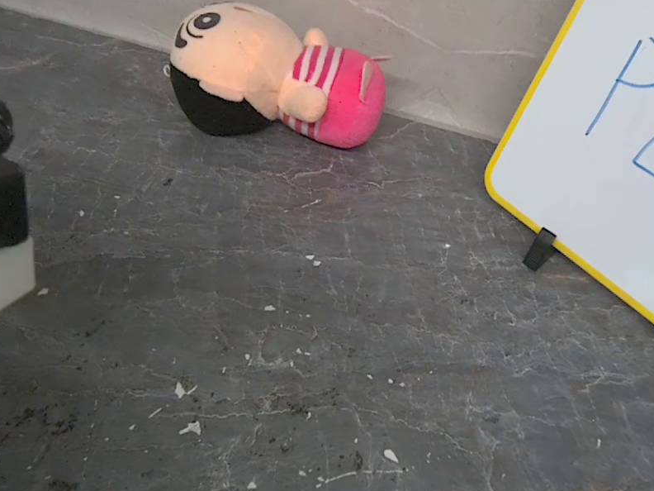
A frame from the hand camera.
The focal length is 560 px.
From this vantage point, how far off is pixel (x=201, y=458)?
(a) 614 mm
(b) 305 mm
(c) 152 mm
(b)
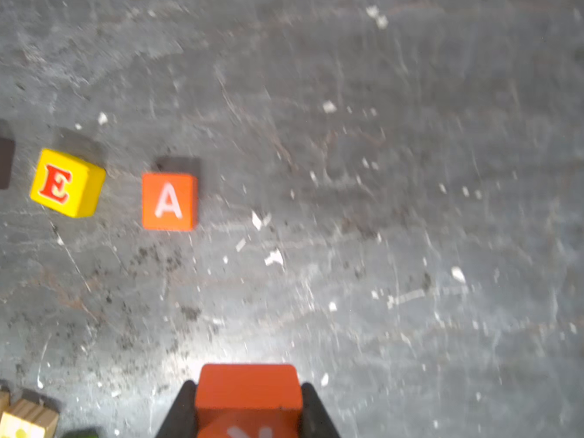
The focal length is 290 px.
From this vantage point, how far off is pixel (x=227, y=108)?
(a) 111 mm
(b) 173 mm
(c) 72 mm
(b)
